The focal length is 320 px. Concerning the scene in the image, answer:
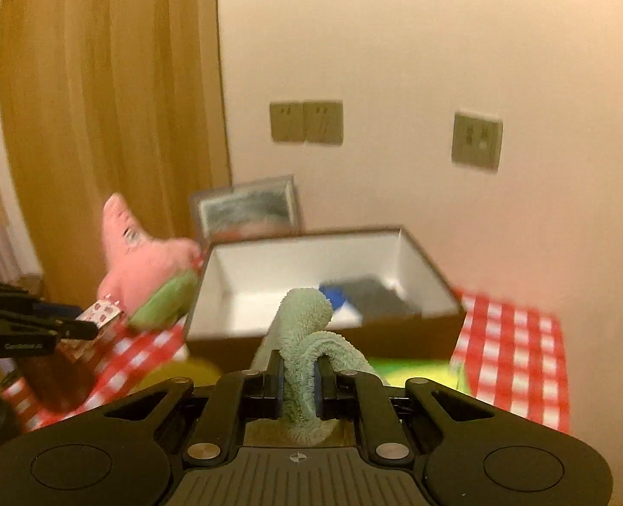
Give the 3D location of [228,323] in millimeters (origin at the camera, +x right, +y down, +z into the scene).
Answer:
(-142, 119, 528)

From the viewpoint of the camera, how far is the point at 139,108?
0.517m

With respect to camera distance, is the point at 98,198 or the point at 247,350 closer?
the point at 247,350

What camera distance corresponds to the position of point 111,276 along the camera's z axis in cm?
45.2

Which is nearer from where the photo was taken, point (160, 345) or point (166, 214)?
point (160, 345)

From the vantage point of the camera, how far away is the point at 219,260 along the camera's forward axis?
22.01 inches

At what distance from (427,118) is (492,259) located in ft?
0.927

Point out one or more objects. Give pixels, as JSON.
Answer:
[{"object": "fuzzy pale-green cloth", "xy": [305, 328]}]

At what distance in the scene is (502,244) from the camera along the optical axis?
0.517 meters

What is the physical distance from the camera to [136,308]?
461 mm

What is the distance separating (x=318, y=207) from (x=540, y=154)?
47.0 cm

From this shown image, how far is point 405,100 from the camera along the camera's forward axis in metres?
0.509

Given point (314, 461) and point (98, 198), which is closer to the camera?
point (314, 461)

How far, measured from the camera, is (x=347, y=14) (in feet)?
1.570

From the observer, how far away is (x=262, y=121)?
2.230ft

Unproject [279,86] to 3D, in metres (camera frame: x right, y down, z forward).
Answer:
(-0.064, -0.358, 0.620)

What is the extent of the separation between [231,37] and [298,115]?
0.887 ft

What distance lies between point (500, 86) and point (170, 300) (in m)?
0.654
